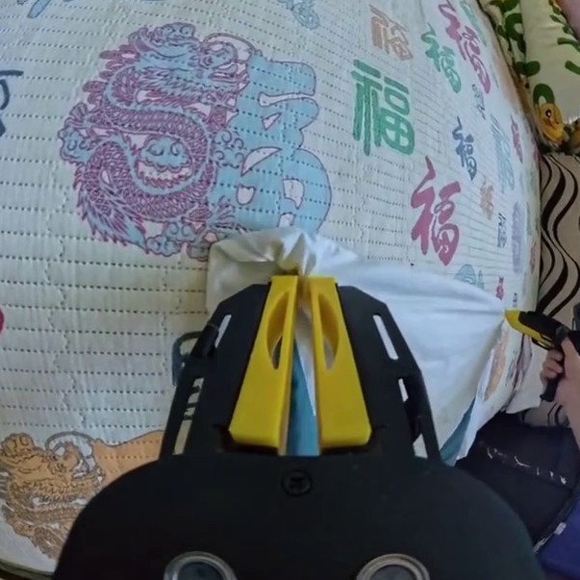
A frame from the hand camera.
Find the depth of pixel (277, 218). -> Around 17.5 cm.
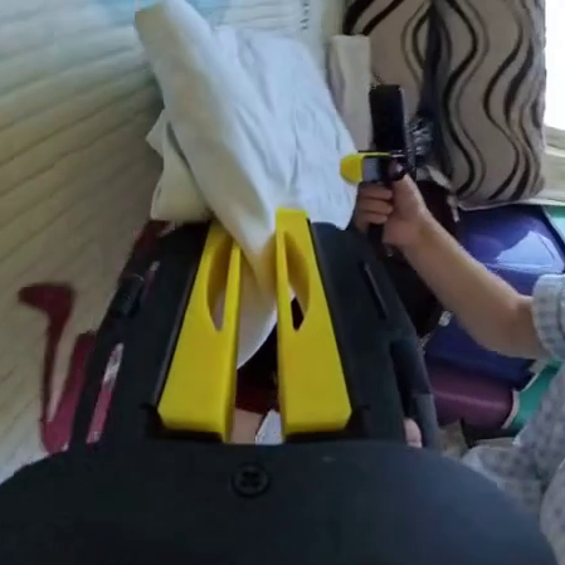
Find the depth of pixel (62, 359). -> Around 17.3 cm.
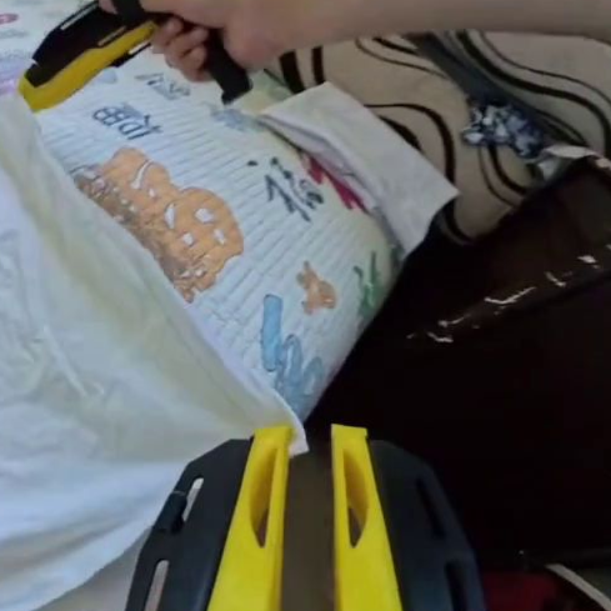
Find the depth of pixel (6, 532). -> Around 10.3 cm.
